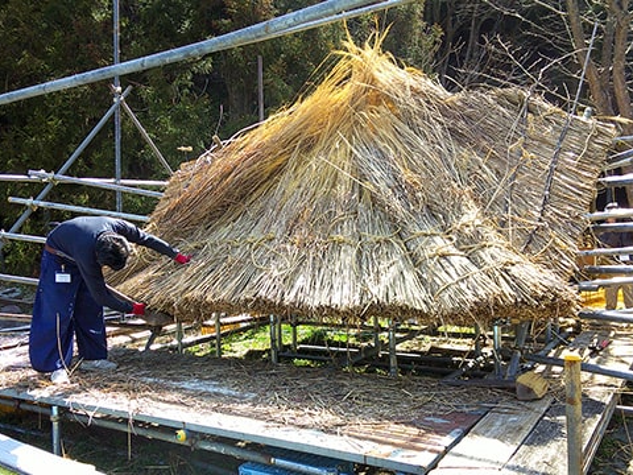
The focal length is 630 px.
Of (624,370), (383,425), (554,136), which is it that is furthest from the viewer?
(554,136)

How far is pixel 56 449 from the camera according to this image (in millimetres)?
4504

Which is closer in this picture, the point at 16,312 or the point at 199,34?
the point at 16,312

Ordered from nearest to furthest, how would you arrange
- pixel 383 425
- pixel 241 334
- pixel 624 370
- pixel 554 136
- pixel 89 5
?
pixel 383 425 < pixel 624 370 < pixel 554 136 < pixel 241 334 < pixel 89 5

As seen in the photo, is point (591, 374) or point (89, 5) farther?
point (89, 5)

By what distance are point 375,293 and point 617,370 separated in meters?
1.86

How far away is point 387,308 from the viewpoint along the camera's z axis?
3.99m

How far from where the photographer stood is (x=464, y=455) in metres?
3.20

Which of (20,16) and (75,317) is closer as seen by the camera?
(75,317)

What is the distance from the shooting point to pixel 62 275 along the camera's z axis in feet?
16.5

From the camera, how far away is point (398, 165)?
4.86 m

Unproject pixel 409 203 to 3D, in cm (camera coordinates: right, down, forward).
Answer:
(68, -24, 460)

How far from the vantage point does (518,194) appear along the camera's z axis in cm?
475

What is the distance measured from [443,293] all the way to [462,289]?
0.38 ft

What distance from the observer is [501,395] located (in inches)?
166

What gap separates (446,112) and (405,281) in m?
2.06

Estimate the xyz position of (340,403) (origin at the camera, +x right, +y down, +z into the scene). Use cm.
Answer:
(16, 108, 409)

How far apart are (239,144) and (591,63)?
664 cm

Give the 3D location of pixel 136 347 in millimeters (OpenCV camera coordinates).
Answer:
(-1862, 1139, 6455)

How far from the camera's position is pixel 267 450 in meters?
3.80

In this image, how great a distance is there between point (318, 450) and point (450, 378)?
1703 mm

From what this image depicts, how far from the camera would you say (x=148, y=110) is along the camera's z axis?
1100 cm

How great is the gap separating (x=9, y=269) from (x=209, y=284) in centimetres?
908
